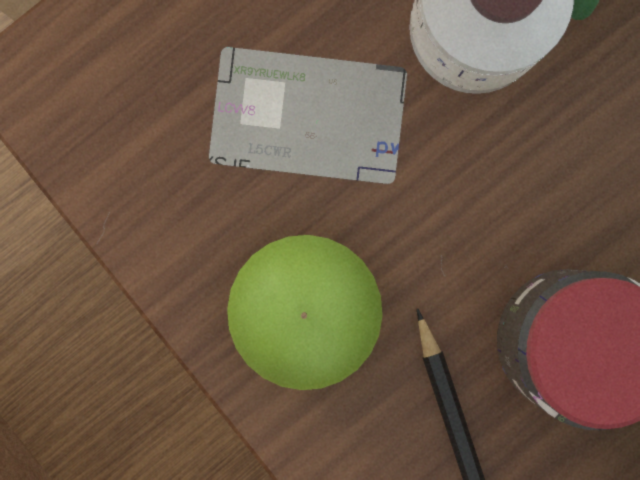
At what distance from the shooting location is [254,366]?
2.232 ft

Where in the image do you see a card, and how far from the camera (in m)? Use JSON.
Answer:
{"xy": [307, 115], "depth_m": 0.724}

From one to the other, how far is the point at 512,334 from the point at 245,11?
0.20 meters

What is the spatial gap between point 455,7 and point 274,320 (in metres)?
0.15

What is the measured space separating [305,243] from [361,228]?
0.05 meters

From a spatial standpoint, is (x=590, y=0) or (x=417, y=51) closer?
(x=590, y=0)

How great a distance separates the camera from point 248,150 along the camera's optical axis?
28.50 inches

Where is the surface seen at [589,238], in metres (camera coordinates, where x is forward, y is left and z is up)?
(0.724, -0.124, 0.001)

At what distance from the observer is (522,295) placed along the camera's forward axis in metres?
0.69

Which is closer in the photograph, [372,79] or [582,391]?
[582,391]

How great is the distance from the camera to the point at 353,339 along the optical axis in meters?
0.67

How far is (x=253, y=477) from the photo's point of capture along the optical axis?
1594 mm

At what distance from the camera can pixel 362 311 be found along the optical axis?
0.67m

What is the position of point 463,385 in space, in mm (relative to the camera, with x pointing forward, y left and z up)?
(724, -66, -67)

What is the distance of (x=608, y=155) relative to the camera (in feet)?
2.38

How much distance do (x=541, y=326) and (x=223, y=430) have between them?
100.3 centimetres

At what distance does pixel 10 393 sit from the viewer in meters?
1.59

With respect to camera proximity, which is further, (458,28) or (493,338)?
(493,338)
